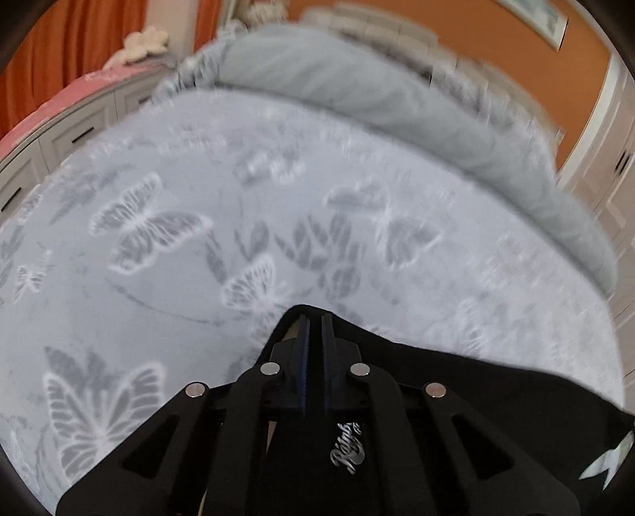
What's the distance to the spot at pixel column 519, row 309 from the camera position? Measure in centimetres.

25.1 cm

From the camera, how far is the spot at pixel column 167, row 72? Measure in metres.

0.896 m

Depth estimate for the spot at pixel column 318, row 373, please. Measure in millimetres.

134 mm

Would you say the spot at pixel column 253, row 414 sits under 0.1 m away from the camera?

Yes

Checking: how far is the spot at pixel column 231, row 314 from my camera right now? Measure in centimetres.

16.8 cm

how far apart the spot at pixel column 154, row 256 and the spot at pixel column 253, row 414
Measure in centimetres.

17.9 cm

